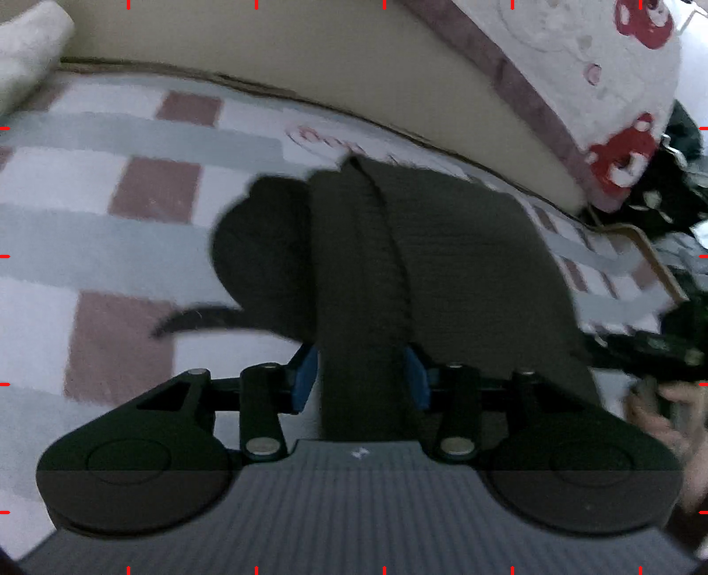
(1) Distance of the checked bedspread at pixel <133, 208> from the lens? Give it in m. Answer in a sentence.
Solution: Looking through the camera, the checked bedspread at pixel <133, 208> is about 0.186 m away.
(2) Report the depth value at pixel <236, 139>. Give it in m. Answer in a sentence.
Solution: The distance from the camera to pixel <236, 139> comes out to 0.275 m.
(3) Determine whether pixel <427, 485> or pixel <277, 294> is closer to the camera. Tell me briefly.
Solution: Depth-wise, of pixel <427, 485> and pixel <277, 294>, the nearer is pixel <427, 485>.
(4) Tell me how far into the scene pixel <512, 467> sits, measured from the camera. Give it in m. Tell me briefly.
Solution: The picture puts pixel <512, 467> at a depth of 0.052 m.
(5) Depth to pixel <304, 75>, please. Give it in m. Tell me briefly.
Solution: In camera coordinates, pixel <304, 75> has a depth of 0.355 m.
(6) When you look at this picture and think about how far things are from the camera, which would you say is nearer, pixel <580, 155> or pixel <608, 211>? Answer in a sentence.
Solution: Checking pixel <580, 155> against pixel <608, 211>, the one with less depth is pixel <580, 155>.
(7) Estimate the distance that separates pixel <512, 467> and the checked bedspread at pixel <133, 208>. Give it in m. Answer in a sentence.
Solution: Between pixel <512, 467> and the checked bedspread at pixel <133, 208>, the distance is 0.249 m.
